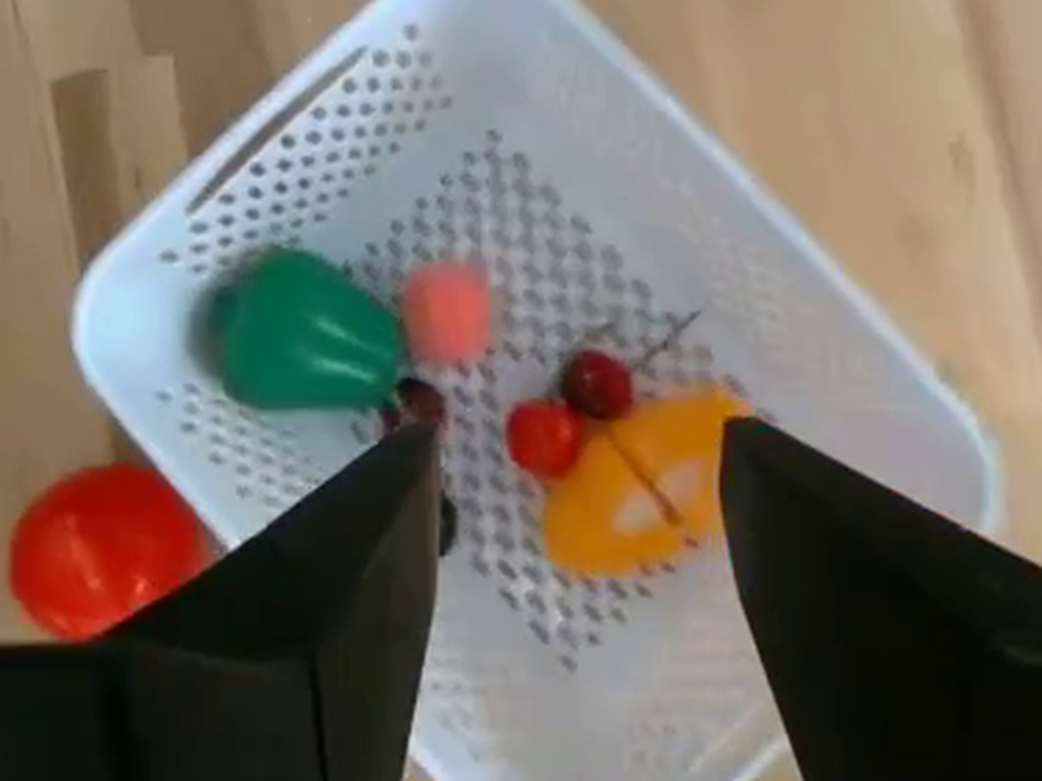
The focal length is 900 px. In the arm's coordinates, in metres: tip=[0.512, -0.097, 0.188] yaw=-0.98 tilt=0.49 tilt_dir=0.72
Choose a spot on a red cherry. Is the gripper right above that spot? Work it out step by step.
Red cherry: pixel (548, 434)
Spot straight below the gripper: (578, 430)
Error right in the image ~ -0.009 m
Error up in the image ~ -0.002 m
Image right, in the arm's axes = (cos(yaw), sin(yaw)) = (cos(-0.98), sin(-0.98)) = (0.557, -0.830)
Image up, in the arm's axes = (-sin(yaw), cos(yaw)) = (0.830, 0.557)
Move = error right * image right + error up * image up = -0.009 * (0.557, -0.830) + (-0.002) * (0.830, 0.557) = (-0.007, 0.006) m
Target = tip + move = (0.512, -0.097) + (-0.007, 0.006) = (0.505, -0.091) m
Length of the move = sqrt((-0.007)**2 + 0.006**2) = 0.009 m
Lined up (within 0.02 m)? 0.009 < 0.02, so yes
